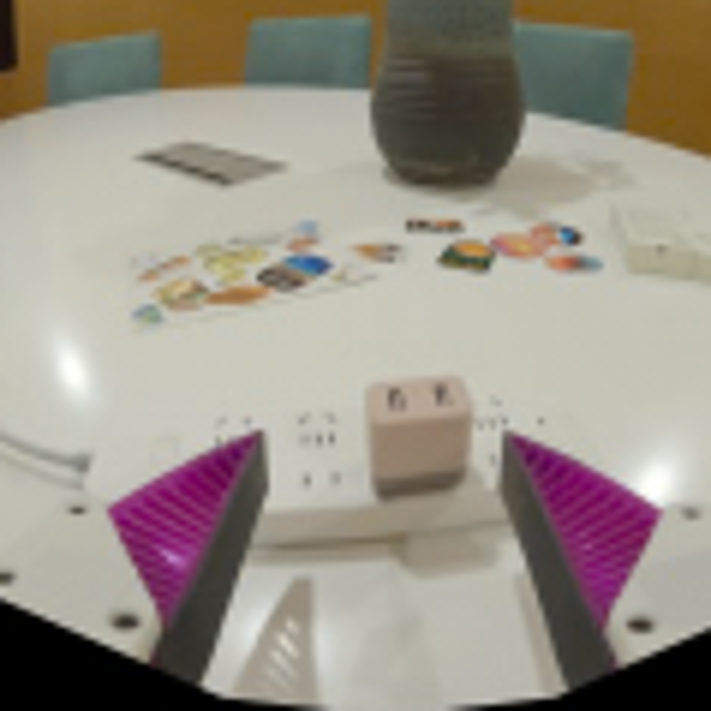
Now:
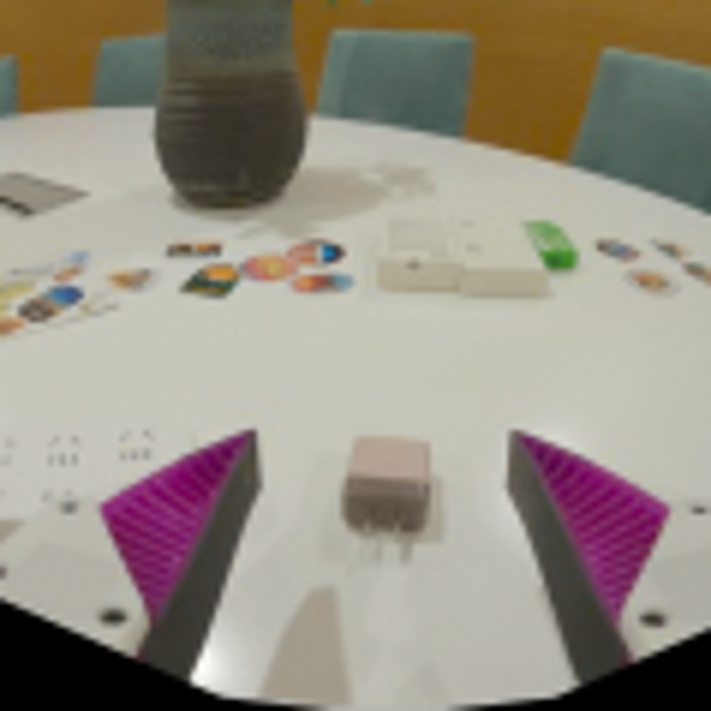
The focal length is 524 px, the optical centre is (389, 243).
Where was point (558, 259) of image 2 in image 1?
out of view
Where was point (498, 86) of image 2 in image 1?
[641, 84]
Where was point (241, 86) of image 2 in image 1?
[475, 69]
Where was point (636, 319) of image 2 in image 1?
out of view
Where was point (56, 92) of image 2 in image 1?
[192, 72]
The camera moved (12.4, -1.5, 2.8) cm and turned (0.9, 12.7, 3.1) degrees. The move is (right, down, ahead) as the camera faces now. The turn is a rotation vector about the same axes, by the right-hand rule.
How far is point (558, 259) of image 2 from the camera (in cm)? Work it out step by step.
In image 1: out of view, so can't triangulate
Estimated depth ≈ 50.0 cm
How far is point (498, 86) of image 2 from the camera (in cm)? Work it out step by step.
In image 1: (641, 84)
Lens distortion: too large to triangulate
Estimated depth ≈ 251.4 cm
